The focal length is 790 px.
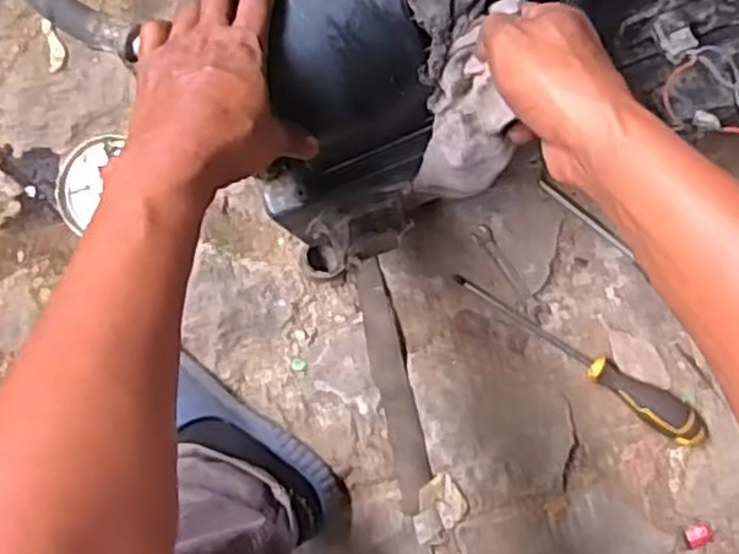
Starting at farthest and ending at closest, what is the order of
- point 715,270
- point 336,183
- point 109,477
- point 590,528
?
point 590,528, point 336,183, point 715,270, point 109,477

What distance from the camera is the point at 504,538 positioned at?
2.502ft

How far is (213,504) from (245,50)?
33.2 cm

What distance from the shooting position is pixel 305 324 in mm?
768

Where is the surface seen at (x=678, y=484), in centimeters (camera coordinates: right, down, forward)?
(27.6, 18.3, 76.2)

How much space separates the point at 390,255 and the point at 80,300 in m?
0.454

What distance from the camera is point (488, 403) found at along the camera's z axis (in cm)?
75.6

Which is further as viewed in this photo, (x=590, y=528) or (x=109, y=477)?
(x=590, y=528)

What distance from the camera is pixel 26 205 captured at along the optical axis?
0.768 meters

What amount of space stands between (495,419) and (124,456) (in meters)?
0.500

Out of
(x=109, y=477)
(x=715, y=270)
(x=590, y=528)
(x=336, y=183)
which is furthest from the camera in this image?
(x=590, y=528)

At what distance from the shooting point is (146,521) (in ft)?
0.990

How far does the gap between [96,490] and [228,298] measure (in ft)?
1.518

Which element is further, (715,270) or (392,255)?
(392,255)

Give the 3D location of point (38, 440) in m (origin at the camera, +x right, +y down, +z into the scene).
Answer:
(-0.121, 0.058, 0.289)

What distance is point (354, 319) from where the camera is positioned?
75.9cm

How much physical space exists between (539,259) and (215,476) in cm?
34.4

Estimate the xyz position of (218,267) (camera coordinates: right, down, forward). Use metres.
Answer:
(-0.146, -0.011, 0.753)

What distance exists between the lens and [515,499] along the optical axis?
757 millimetres

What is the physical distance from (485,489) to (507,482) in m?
0.021

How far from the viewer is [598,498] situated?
758 mm

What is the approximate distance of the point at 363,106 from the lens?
0.506 metres
